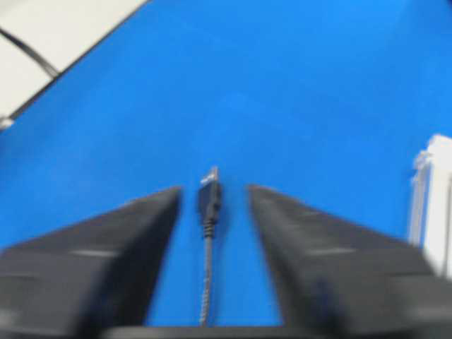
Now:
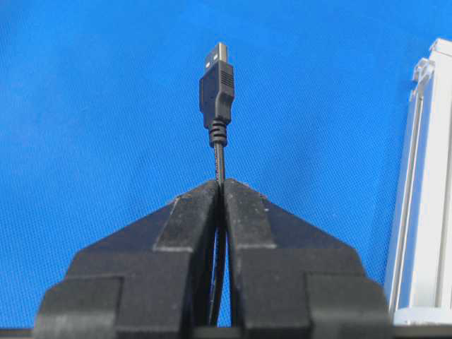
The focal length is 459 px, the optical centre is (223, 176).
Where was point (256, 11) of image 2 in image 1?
[282, 104]
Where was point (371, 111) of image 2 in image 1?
[379, 192]
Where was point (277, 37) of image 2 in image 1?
[300, 125]
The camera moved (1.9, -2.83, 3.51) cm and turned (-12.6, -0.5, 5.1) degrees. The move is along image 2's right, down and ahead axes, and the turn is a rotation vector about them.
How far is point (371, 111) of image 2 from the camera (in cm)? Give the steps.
In image 1: (379, 192)
Lens distortion: small
With the camera's turn undone = (379, 192) rotated by (12.6, 0.5, -5.1) degrees = (383, 75)
Disparity in y = 75 - 111 = -36 px
Pixels from centre = 75 - 176 = -101 px
Depth = (focal length × move down - pixels from centre × move ahead) / disparity = (459 × (-2.83) - (-101) × 3.51) / (-36) = (-1298.97 - (-354.51)) / (-36) = -944.46 / (-36) = 26.2 cm
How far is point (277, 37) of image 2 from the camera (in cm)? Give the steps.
In image 1: (300, 125)
Lens distortion: small
With the camera's turn undone = (300, 125) rotated by (12.6, 0.5, -5.1) degrees = (299, 11)
Disparity in y = 11 - 37 = -26 px
Pixels from centre = 11 - 176 = -165 px
Depth = (focal length × move down - pixels from centre × move ahead) / disparity = (459 × (-2.83) - (-165) × 3.51) / (-26) = (-1298.97 - (-579.15)) / (-26) = -719.82 / (-26) = 27.7 cm
